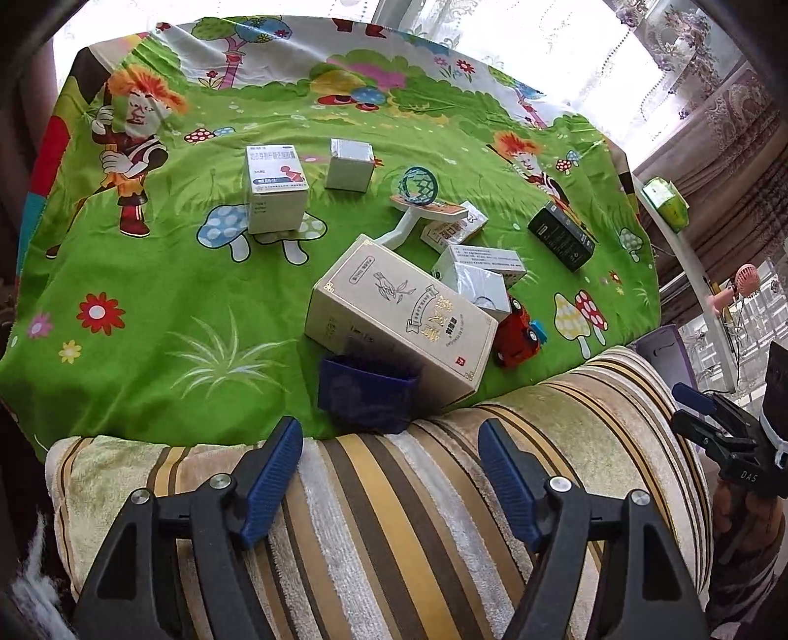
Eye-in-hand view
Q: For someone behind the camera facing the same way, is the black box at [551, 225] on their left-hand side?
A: no
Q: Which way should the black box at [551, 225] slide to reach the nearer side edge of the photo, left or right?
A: right
